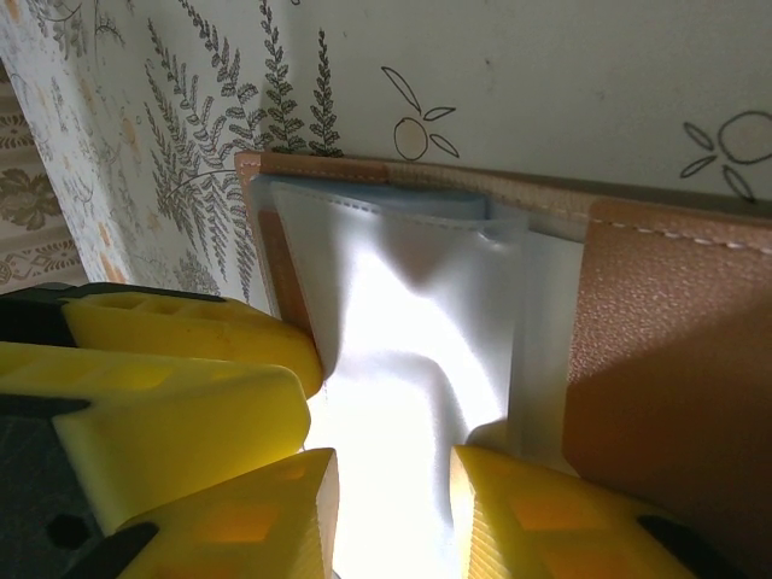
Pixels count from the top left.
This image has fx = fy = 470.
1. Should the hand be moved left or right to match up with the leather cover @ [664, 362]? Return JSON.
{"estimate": "right"}
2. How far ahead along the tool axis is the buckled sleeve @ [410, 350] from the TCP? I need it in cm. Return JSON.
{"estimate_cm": 1}
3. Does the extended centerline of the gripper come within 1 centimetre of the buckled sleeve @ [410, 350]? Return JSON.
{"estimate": false}
